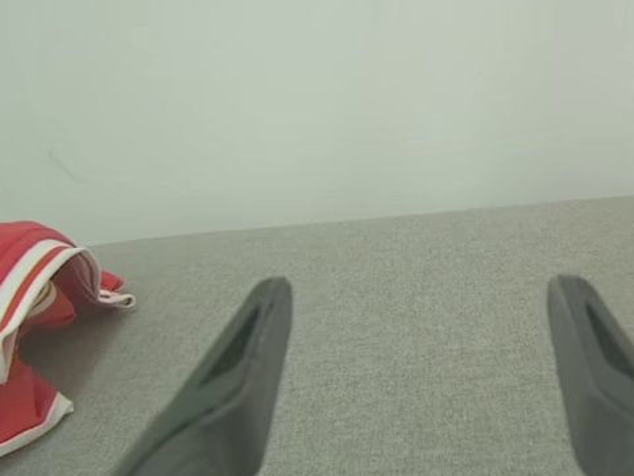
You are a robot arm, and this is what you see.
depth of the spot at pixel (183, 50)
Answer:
Roughly 624 millimetres.
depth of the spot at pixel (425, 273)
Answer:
Roughly 379 millimetres.
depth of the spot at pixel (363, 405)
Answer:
Roughly 285 millimetres.
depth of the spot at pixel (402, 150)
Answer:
Roughly 633 millimetres.
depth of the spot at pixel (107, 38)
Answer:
Roughly 630 millimetres.
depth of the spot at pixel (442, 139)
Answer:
Roughly 622 millimetres.
